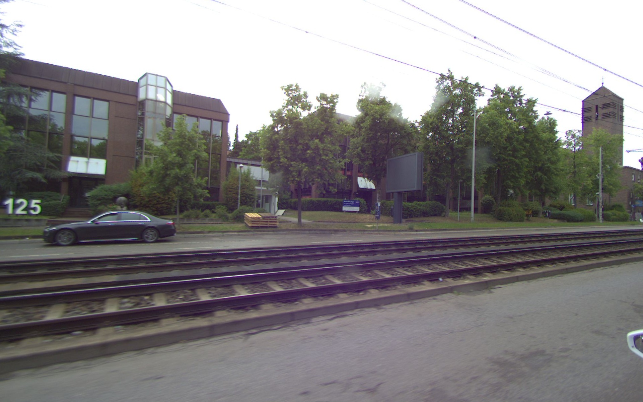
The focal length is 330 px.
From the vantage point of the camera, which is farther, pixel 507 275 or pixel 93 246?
pixel 93 246

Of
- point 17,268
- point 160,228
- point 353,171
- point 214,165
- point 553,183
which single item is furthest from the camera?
point 553,183

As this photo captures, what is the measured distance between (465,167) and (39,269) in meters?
34.5

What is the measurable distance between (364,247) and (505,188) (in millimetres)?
38799

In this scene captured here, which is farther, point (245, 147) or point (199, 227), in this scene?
point (245, 147)

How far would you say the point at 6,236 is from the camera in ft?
50.0

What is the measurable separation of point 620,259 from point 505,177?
30507 mm

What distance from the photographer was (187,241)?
49.6ft

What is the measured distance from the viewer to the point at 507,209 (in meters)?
37.8

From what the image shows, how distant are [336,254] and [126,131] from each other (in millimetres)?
26590

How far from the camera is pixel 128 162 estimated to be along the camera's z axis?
28.5 meters

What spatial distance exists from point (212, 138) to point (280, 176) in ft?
44.6

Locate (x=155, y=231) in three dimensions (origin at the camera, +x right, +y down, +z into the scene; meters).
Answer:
(-8.13, 1.29, 15.90)

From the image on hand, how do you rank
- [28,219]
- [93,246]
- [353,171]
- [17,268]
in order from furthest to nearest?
[353,171] → [28,219] → [93,246] → [17,268]

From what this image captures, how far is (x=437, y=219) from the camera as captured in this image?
28.6 metres

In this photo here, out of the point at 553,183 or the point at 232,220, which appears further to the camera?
the point at 553,183

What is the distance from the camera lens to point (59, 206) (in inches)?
936

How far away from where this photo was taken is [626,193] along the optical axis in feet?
201

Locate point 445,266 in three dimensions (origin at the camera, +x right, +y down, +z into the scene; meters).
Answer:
(3.09, 1.53, 8.39)

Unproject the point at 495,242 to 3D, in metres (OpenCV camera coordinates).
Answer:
(7.14, 1.57, 13.76)

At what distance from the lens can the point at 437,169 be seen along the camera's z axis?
36.1m

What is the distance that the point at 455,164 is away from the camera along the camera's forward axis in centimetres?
3651

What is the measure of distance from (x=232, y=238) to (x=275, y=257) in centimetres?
904
